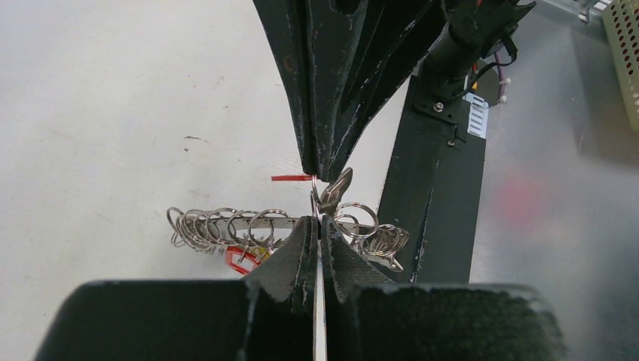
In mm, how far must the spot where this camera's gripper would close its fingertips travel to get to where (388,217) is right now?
260

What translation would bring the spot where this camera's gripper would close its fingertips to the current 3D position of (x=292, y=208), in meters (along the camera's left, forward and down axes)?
(0.033, 0.223, 0.010)

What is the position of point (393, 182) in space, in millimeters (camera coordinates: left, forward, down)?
(-89, 413, -2)

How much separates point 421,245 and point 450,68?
24.9 cm

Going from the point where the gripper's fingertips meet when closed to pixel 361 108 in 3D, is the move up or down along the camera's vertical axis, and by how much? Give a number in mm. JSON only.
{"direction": "up", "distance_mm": 50}

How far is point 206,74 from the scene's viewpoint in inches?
16.09

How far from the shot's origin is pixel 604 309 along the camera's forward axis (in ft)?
1.36

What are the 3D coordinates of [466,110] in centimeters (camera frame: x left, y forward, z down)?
(-21.0, 47.6, -10.8)

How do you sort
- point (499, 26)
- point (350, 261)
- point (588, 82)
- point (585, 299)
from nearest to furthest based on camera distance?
point (350, 261)
point (499, 26)
point (585, 299)
point (588, 82)

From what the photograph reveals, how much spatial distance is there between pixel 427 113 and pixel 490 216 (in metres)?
0.16

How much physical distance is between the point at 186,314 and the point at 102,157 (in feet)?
1.27

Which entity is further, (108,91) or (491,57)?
(491,57)

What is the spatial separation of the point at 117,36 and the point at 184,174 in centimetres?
20.4

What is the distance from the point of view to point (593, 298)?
416 millimetres

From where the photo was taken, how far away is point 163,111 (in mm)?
380

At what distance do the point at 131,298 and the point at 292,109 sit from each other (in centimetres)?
10.0

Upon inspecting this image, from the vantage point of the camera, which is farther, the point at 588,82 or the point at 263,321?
the point at 588,82

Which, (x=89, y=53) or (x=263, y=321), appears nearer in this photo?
(x=263, y=321)

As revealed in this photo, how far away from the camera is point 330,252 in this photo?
9.8 cm

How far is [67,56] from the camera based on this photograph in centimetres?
37.6

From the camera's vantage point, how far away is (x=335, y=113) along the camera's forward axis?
11.7 centimetres

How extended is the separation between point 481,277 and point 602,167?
30.0 cm

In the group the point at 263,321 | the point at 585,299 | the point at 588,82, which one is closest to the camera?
the point at 263,321

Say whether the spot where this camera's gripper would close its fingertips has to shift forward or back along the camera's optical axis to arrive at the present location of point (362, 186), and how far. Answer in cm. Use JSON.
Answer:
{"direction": "forward", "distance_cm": 25.2}

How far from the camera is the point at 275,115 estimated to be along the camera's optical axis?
409mm

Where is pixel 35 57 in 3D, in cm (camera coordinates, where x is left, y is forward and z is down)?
(32.7, 36.8, -14.4)

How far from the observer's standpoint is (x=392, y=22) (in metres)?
0.12
